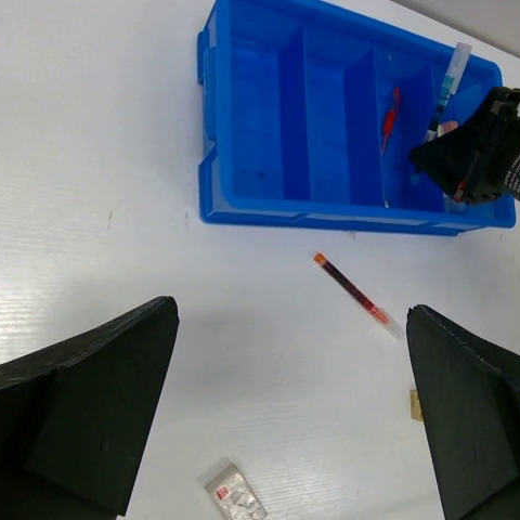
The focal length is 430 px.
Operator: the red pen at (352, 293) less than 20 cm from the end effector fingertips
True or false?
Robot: False.
